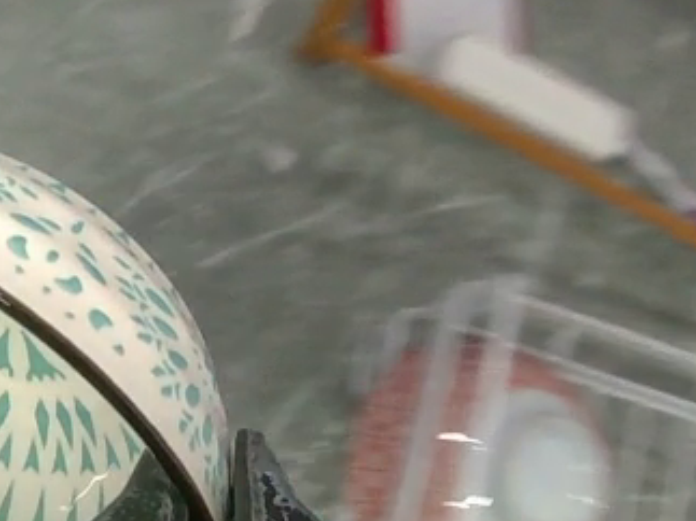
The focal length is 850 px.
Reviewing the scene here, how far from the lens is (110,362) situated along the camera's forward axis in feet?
0.328

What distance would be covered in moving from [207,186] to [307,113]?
66mm

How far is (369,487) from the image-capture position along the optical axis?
1.093 ft

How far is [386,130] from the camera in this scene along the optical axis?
450 mm

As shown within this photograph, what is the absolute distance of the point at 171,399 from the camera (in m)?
0.108

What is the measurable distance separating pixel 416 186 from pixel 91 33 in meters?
0.179

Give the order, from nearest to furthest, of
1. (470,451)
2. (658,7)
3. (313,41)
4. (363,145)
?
1. (470,451)
2. (313,41)
3. (363,145)
4. (658,7)

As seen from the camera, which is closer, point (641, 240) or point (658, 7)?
point (641, 240)

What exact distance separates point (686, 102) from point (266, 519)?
1.582ft

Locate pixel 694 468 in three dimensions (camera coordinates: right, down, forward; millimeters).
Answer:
(185, 113, 473)

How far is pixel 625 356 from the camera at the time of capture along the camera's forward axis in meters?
0.472

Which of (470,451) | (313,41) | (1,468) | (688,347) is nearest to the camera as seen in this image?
(1,468)

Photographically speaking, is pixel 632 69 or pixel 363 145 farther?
pixel 632 69

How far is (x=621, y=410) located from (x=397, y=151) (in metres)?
0.181

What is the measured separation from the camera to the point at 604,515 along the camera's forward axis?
1.466 ft

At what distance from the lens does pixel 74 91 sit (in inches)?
15.60

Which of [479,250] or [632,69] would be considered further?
[632,69]

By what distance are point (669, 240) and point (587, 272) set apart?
0.057 meters

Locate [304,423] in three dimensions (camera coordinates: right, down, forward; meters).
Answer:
(-0.021, 0.078, 0.401)

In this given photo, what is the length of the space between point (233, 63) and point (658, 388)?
0.283m

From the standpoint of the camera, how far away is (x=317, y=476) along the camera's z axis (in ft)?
1.306

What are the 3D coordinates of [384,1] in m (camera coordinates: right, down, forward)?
(0.017, -0.130, 0.446)

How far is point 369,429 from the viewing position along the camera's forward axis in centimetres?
34.1
